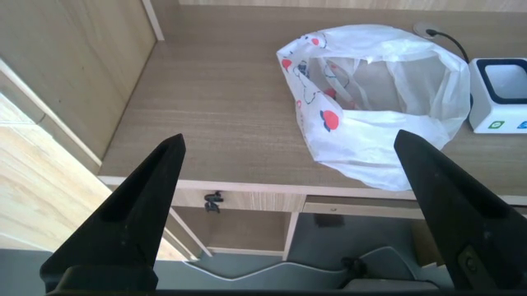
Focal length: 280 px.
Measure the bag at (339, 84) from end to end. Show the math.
True span ≈ 29.5 cm
Endpoints: (276, 53), (451, 140)
Span in the image = sqrt((451 - 276)^2 + (140 - 53)^2) = 195 px
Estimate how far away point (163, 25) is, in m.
0.57
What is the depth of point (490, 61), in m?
0.44
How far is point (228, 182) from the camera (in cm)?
39.4
